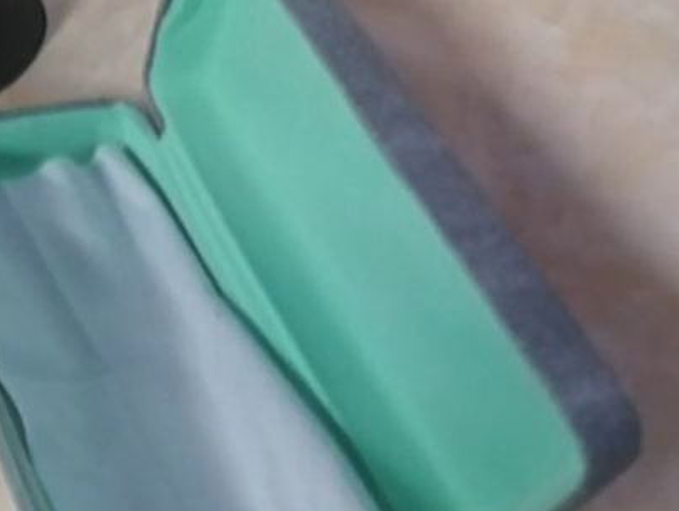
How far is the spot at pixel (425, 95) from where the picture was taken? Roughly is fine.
about 9 in
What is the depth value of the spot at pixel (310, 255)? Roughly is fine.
about 8 in
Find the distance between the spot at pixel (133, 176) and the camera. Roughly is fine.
about 9 in
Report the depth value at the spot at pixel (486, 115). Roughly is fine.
about 9 in
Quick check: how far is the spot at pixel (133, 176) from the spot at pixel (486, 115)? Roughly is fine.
about 4 in
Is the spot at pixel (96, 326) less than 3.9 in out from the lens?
no
